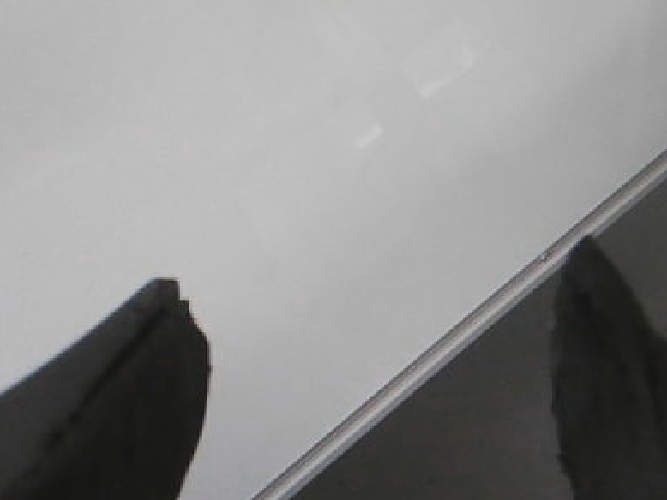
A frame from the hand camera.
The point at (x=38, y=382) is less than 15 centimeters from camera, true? Yes
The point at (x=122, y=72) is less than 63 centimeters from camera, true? Yes
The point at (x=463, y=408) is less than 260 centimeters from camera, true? Yes
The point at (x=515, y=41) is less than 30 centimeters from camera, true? No
